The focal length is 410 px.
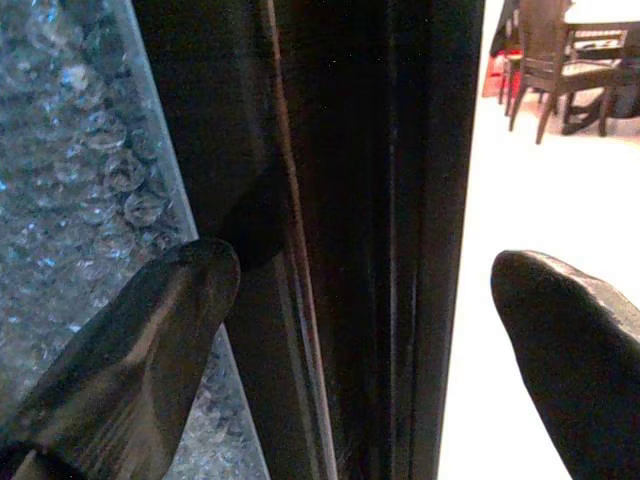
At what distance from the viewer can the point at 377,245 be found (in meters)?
0.130

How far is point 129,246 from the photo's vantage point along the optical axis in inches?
4.08

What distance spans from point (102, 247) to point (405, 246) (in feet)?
0.285

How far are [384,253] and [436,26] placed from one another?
6.7 centimetres

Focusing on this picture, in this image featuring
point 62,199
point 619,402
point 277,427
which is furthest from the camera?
point 277,427

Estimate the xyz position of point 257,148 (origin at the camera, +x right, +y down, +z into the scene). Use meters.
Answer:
(-0.014, -0.020, 0.093)

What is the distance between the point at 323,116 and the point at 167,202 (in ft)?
0.145

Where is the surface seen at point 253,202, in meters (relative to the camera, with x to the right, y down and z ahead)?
(-0.016, -0.008, 0.097)

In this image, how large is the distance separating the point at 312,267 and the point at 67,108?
0.068m

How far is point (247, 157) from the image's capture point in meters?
0.094

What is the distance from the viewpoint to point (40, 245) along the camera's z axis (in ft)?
0.333

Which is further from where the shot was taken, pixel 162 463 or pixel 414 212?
pixel 414 212

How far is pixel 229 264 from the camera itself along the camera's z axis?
0.091 meters

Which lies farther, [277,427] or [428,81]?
[277,427]

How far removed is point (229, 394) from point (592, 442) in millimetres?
110

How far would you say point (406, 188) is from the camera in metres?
0.119

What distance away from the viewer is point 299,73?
0.087 m

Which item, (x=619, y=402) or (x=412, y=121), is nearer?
(x=619, y=402)

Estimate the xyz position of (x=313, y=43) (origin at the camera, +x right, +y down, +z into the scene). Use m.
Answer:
(-0.001, -0.042, 0.088)

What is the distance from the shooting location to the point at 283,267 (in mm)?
106

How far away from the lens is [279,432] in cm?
14.9

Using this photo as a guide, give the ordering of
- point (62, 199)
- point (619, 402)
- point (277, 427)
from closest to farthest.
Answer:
point (619, 402), point (62, 199), point (277, 427)

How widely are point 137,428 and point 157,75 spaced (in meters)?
0.065
